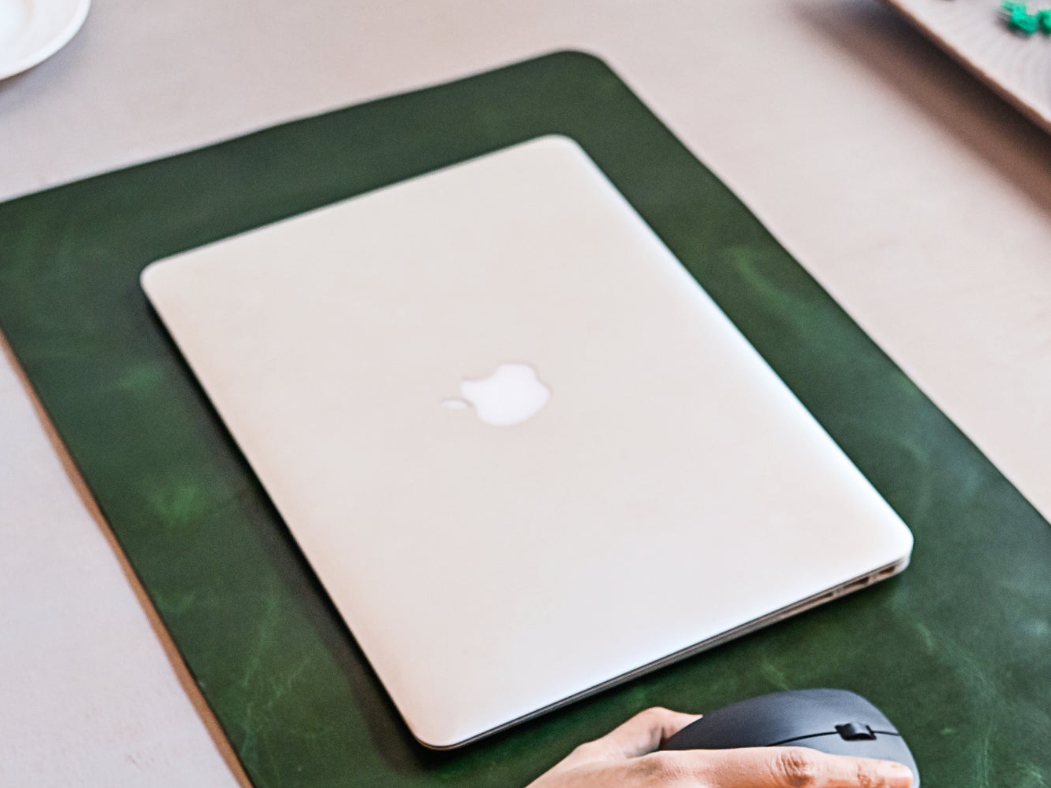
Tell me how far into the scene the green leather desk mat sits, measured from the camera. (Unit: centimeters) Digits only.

84.0

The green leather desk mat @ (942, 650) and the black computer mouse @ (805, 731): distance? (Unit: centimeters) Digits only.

9.7

